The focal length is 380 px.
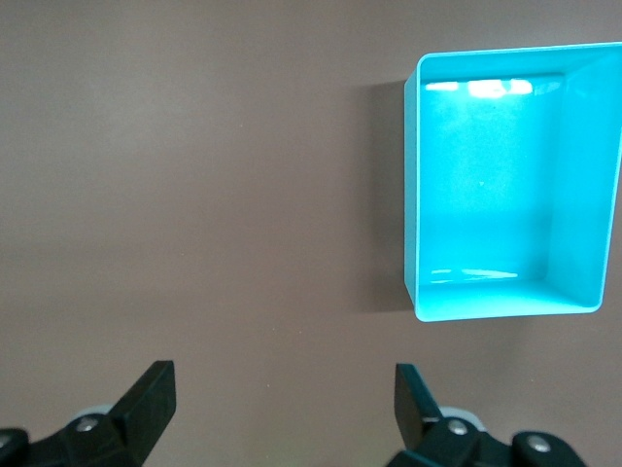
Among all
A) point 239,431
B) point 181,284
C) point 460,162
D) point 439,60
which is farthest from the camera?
point 239,431

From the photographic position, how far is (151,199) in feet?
1.798

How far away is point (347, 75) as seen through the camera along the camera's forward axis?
1.676 ft

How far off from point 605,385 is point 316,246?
0.532 m

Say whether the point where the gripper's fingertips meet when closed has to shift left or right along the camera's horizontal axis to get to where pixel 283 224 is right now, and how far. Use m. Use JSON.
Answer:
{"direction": "left", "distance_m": 0.034}

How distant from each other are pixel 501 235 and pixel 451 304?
0.454 ft

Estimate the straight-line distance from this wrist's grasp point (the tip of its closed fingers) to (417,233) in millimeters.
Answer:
339

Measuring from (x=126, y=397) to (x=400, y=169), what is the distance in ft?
1.577

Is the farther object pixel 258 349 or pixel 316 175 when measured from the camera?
pixel 258 349

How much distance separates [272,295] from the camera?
0.581 meters

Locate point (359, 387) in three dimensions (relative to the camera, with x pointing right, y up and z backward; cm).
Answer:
(7.5, -25.1, -61.6)

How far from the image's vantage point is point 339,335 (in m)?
0.595

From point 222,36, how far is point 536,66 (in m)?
0.412

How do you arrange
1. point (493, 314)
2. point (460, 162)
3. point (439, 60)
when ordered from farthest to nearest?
point (460, 162), point (493, 314), point (439, 60)

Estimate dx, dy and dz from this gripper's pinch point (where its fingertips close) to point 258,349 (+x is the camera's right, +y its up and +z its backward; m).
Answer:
(-0.078, -0.124, -0.437)

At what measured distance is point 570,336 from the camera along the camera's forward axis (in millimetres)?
595

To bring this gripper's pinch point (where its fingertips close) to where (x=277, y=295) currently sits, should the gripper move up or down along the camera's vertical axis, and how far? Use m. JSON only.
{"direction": "down", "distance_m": 0.033}

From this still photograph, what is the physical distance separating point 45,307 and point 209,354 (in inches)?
10.50

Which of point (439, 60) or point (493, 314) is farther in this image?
point (493, 314)

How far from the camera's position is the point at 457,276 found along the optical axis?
57.3 centimetres

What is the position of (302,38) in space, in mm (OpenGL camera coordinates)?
(-14, 263, -500)

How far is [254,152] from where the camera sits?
533 mm

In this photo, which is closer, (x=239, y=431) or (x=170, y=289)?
(x=170, y=289)

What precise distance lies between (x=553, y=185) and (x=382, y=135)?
0.851 ft

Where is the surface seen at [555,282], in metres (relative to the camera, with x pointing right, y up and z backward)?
(0.356, -0.070, -0.549)

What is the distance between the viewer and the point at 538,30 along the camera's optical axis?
19.61 inches

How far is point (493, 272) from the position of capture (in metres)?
0.570
